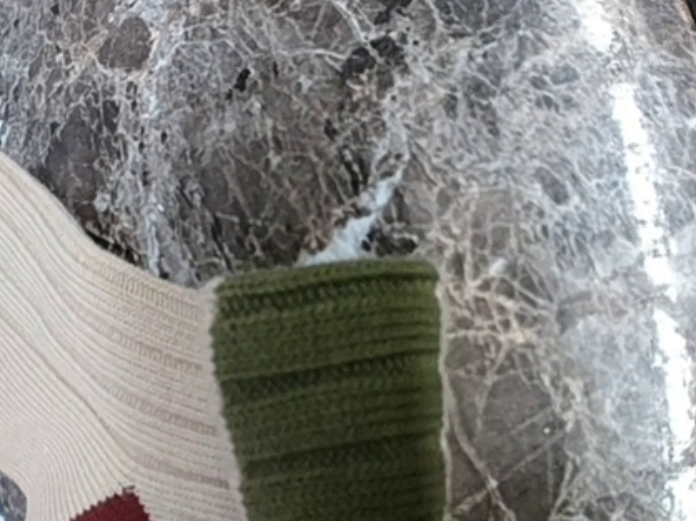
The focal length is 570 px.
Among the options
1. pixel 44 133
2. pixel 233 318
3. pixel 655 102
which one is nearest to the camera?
pixel 233 318

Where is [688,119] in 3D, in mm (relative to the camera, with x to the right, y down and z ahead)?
(66, -29, 96)

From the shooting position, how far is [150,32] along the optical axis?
0.131m

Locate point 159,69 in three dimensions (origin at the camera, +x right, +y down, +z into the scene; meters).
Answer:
(-0.045, -0.047, 0.128)

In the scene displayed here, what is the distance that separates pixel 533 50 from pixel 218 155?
0.228 feet

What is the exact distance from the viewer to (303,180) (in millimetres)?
116

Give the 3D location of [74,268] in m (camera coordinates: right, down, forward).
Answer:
(-0.062, 0.001, 0.119)

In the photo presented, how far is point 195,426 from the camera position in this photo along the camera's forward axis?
106mm

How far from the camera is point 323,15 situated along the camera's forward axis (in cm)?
11.8

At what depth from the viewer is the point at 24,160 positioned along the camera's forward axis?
139mm

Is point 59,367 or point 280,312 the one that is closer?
point 280,312

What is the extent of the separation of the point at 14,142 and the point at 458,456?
14.1cm

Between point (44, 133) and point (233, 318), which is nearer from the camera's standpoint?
point (233, 318)

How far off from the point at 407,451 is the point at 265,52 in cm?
9.0

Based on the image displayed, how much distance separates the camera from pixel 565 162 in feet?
0.335

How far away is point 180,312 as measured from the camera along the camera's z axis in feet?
0.361

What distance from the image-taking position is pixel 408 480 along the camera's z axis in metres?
0.073

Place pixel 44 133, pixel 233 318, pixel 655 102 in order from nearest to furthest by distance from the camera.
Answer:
pixel 233 318 → pixel 655 102 → pixel 44 133

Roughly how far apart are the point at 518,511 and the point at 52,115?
0.147 metres

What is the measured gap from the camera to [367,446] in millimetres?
72

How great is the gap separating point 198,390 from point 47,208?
62mm

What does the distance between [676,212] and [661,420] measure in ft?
0.128
